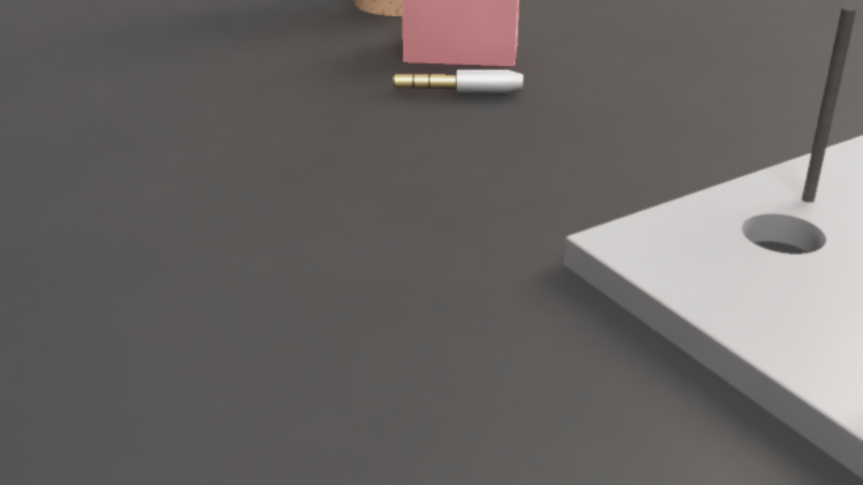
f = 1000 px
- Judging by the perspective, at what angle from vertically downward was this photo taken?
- 59 degrees
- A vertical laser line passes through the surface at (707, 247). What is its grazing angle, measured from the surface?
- 90 degrees
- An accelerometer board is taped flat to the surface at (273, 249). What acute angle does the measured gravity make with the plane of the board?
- 90 degrees
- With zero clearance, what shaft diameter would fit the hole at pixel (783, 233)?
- 2.7 centimeters
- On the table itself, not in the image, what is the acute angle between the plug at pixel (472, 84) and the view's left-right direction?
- 2 degrees
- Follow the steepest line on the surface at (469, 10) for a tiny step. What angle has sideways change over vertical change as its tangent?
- 0 degrees
